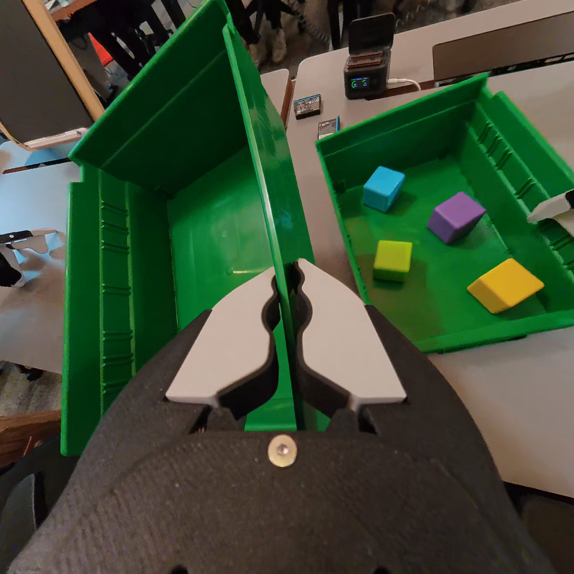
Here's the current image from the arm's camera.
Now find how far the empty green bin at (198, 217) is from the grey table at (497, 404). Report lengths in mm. About 397 mm, straight-line.
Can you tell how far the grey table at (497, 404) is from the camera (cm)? 26.5 cm or so.
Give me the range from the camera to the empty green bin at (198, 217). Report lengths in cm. That's 28.5 cm.
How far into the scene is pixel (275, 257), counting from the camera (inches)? It's about 4.7 in away.
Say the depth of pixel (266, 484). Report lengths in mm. Its depth is about 45 mm.
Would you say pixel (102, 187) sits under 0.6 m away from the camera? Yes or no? yes
